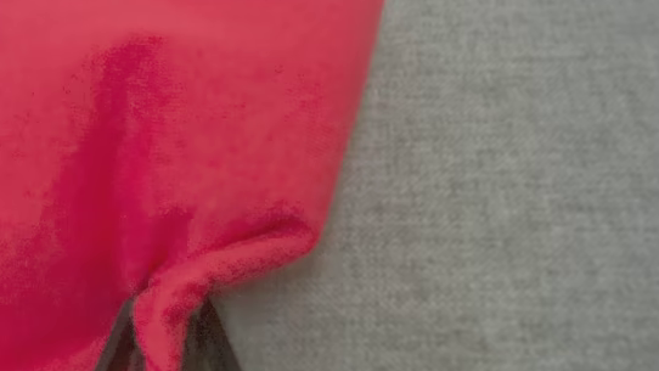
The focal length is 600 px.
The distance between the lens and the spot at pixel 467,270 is 10.3cm.
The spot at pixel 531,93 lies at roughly 12.6cm from the camera.
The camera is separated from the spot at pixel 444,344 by 9.5cm.
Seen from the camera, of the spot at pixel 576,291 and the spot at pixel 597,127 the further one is the spot at pixel 597,127.
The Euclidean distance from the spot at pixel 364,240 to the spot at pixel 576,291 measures 3.3cm.
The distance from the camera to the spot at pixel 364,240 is 10.6cm.
